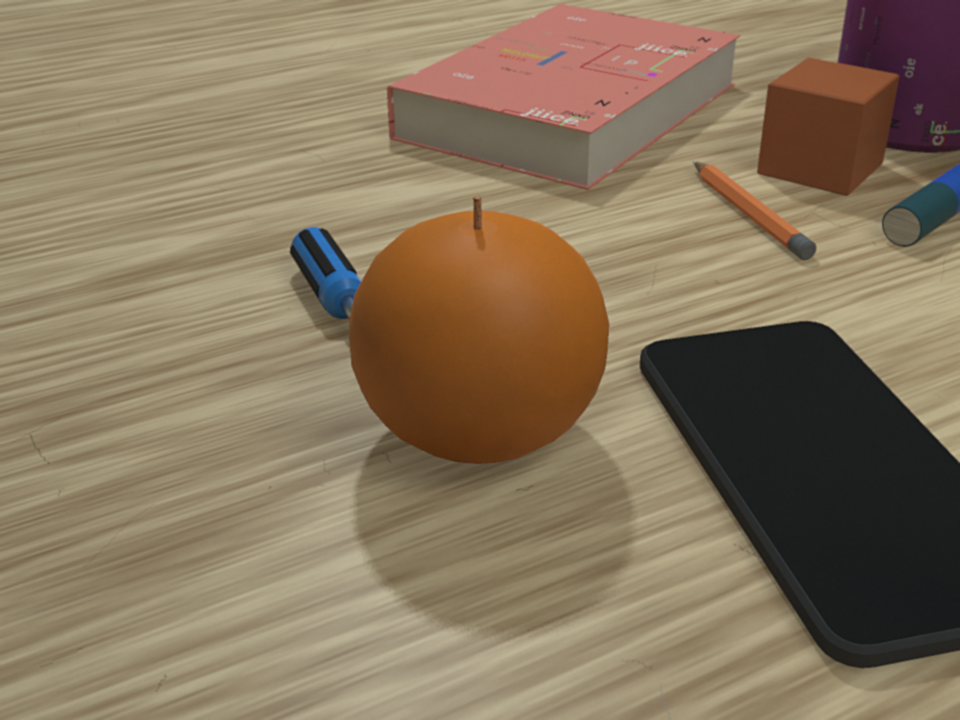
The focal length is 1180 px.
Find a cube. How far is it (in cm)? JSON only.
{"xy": [826, 125], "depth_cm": 54.0}
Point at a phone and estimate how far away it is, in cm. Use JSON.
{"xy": [824, 483], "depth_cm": 35.8}
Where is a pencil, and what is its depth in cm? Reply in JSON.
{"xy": [757, 211], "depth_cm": 52.2}
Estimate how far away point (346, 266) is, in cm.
45.8
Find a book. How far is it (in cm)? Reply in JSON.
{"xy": [563, 93], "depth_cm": 58.6}
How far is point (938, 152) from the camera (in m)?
0.593
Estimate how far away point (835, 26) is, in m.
0.771
